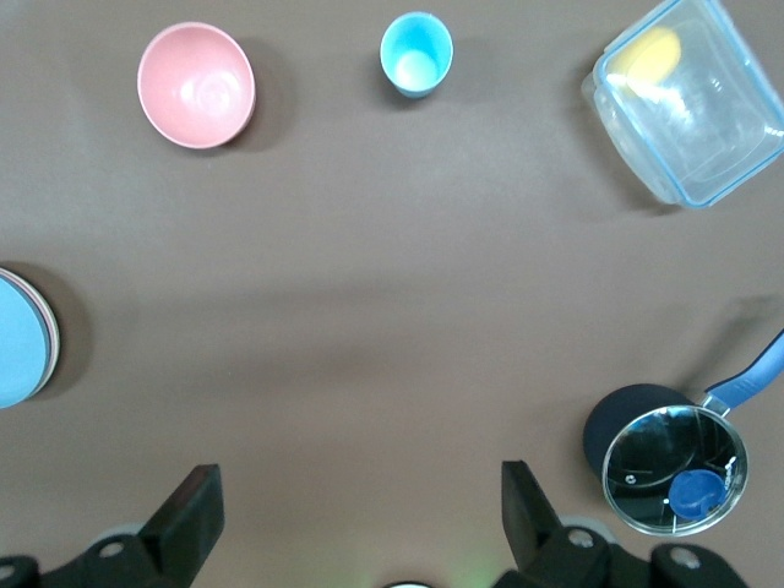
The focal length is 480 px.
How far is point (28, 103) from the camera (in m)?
0.605
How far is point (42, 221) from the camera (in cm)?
63.1
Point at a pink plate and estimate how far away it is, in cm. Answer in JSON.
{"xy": [197, 88], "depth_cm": 58.3}
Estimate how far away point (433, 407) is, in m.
0.651
